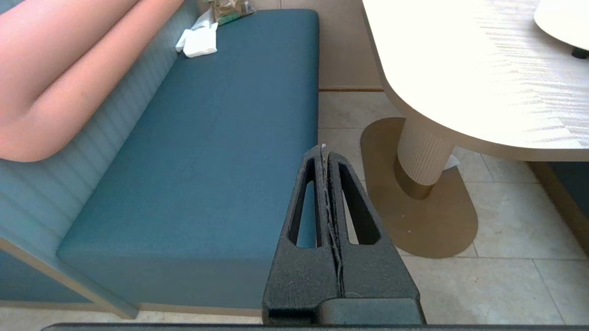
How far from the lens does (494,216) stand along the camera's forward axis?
1137 mm

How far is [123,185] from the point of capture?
2.083ft

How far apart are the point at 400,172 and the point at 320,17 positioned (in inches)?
31.60

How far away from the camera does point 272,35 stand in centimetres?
111.1

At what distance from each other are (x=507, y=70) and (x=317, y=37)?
0.845 m

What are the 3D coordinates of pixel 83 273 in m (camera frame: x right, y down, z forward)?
(-0.422, 0.208, 0.592)

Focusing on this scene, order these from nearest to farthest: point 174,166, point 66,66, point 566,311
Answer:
point 66,66
point 174,166
point 566,311

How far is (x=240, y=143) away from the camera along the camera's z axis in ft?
2.350

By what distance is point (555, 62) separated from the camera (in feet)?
1.436

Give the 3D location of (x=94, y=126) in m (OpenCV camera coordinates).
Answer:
(-0.432, -0.091, 0.640)

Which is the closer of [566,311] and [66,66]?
[66,66]

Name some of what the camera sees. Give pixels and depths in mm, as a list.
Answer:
- blue bench seat (207, 151): 700 mm

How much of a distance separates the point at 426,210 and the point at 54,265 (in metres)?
1.065

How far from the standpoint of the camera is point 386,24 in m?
0.523

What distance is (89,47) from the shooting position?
58.7 cm

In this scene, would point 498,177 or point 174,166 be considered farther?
point 498,177

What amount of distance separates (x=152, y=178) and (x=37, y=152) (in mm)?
209

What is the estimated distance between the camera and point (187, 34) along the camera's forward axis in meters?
1.120
